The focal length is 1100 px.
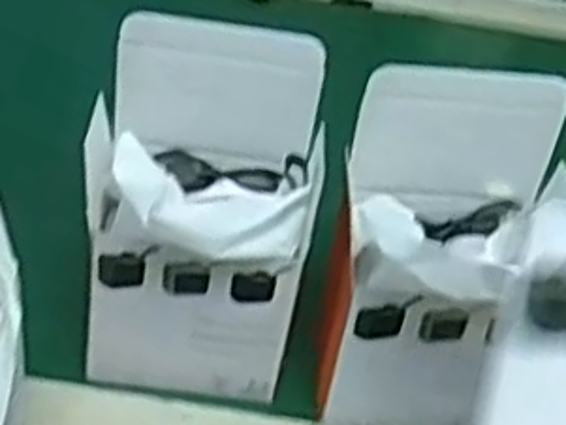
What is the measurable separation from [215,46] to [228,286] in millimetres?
113

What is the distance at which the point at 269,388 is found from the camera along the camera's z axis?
56.7cm

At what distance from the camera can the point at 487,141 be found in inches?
20.39

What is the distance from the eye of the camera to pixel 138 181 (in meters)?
0.47

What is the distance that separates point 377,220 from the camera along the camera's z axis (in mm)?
482

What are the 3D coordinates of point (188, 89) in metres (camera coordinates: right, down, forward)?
(-0.045, -0.058, 0.519)

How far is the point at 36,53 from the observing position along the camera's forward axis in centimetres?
107.5

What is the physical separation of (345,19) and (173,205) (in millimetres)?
416

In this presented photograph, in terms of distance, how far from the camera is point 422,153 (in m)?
0.52

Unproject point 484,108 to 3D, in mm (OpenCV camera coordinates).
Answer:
(93, -48, 509)

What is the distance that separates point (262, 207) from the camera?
0.49m

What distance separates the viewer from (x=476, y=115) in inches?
20.11

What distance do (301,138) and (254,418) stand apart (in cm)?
14.6

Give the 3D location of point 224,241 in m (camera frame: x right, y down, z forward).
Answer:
(-0.026, 0.013, 0.486)

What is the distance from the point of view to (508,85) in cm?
50.2

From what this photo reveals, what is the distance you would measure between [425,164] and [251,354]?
13.2 centimetres
